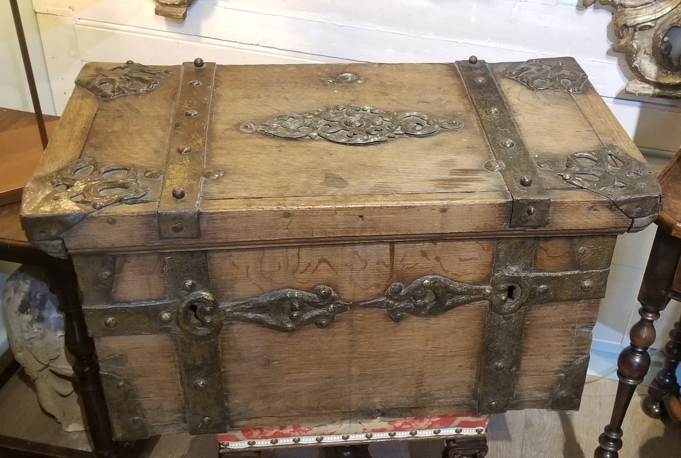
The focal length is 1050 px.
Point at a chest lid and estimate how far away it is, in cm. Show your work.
Position in the image: (332, 157)
Edges: (41, 162), (637, 152)
Size in the image = √((637 − 41)² + (162 − 152)²) = 596 px
Physical size ≈ 73.1 cm
Distance = focal length × physical size / size in the image = 1050 × 73.1 / 596 = 128.8 cm
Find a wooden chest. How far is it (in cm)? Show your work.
Position in the image: (337, 238)
Edges: (37, 243), (651, 219)
Size in the image = √((651 − 37)² + (243 − 219)²) = 614 px
Physical size ≈ 75.2 cm
Distance = focal length × physical size / size in the image = 1050 × 75.2 / 614 = 128.6 cm
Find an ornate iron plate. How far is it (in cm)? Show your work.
Position in the image: (350, 125)
Edges: (240, 127), (461, 123)
Size in the image = √((461 − 240)² + (127 − 123)²) = 221 px
Physical size ≈ 28.4 cm
Distance = focal length × physical size / size in the image = 1050 × 28.4 / 221 = 134.9 cm
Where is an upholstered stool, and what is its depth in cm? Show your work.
Position in the image: (364, 434)
Edges: (219, 440), (484, 432)
Size in the image = √((484 − 219)² + (440 − 432)²) = 265 px
Physical size ≈ 35.4 cm
Distance = focal length × physical size / size in the image = 1050 × 35.4 / 265 = 140.3 cm
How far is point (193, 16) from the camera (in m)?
1.691
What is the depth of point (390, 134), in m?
1.339
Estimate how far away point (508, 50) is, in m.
1.633
